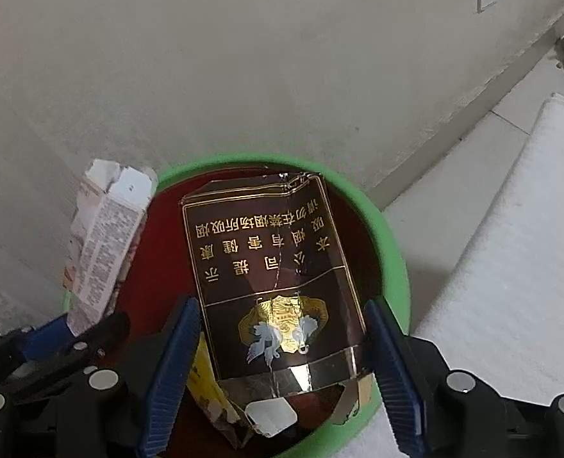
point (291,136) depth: 52.1 centimeters.
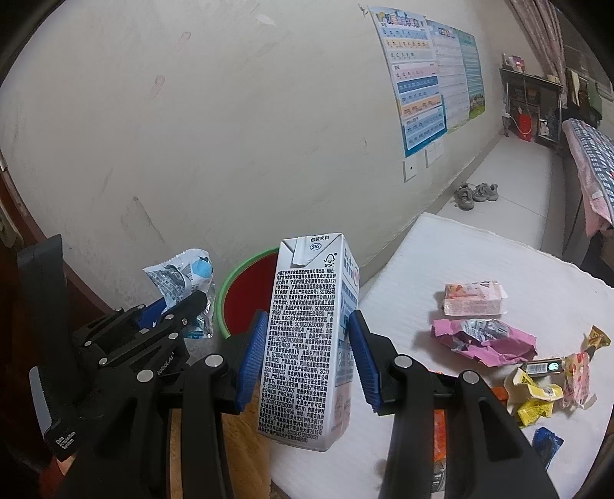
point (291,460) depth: 21.6 centimeters.
